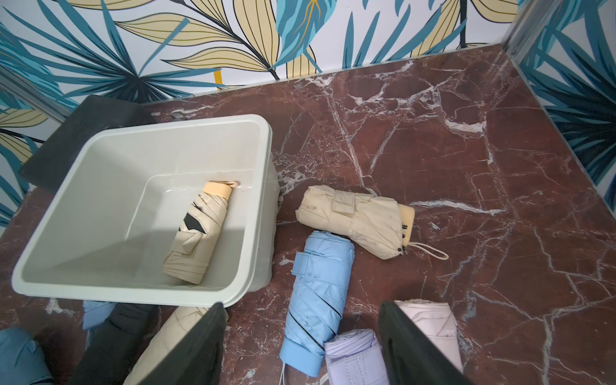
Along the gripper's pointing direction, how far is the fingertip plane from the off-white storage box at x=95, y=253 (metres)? About 0.183 m.
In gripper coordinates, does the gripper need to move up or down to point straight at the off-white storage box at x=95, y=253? Down.
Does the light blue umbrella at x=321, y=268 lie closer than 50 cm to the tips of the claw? Yep.
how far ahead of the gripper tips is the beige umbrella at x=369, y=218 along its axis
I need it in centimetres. About 18.4 cm.
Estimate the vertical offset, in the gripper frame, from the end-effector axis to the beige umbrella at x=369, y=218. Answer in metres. Down 0.076 m.
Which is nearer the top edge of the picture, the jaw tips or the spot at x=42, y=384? The jaw tips.
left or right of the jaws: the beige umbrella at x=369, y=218 Right.
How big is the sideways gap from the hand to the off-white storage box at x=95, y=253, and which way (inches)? Left 12.3 in.
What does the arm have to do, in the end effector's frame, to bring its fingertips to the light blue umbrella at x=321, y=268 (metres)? Right 0.024 m, down 0.131 m, forward 0.155 m.
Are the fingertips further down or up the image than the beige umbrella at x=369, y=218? Down.
